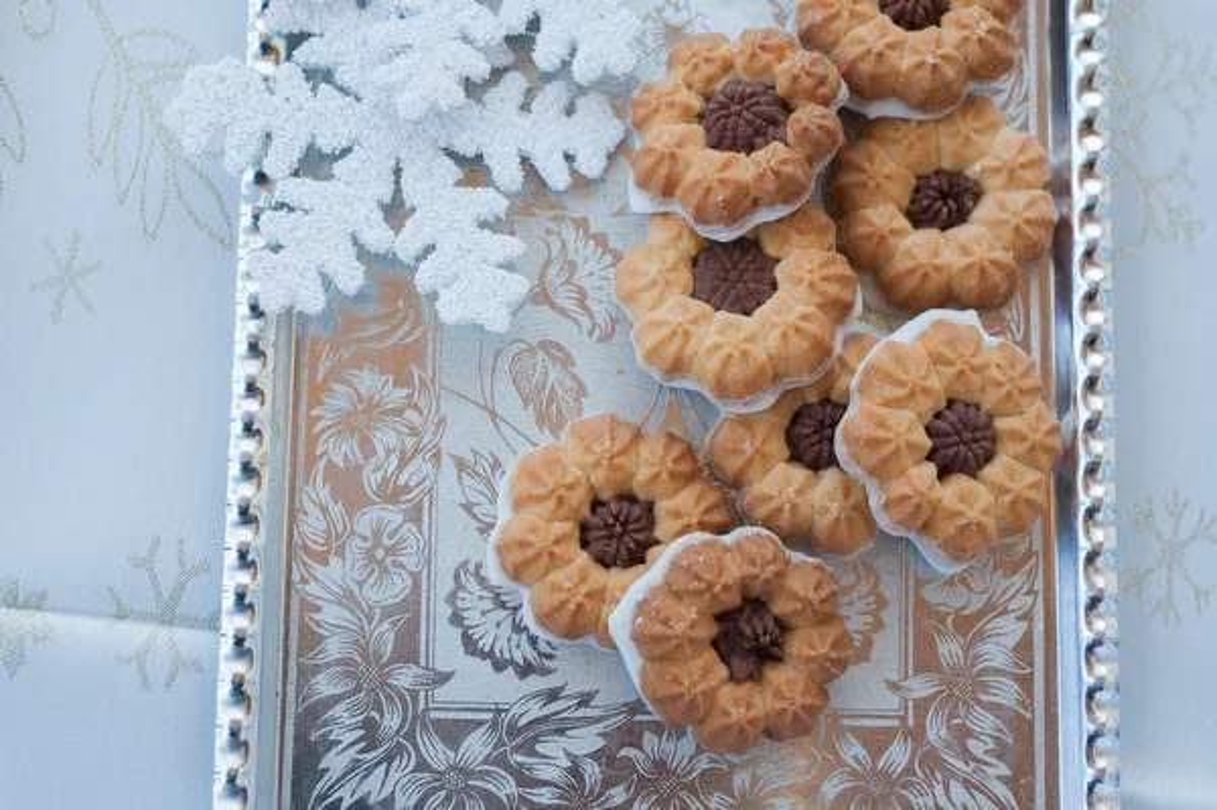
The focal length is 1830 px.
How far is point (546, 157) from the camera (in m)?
0.433
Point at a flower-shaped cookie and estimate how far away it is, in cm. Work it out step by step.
Location: (950, 437)
Edge pixels: (921, 315), (978, 553)
Span in pixels = √((978 − 921)² + (553 − 315)²) = 245 px
Physical span ≈ 5.5 cm
Distance = focal length × physical span ÷ span in pixels = 1830 × 5.5 ÷ 245 = 41.1 cm
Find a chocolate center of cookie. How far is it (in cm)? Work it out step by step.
Location: (745, 116)
Edge pixels: (702, 124), (790, 110)
Span in pixels = √((790 − 702)² + (124 − 110)²) = 89 px
Physical span ≈ 2.0 cm
Distance = focal length × physical span ÷ span in pixels = 1830 × 2.0 ÷ 89 = 41.1 cm
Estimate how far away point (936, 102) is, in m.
0.420
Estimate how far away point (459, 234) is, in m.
0.429
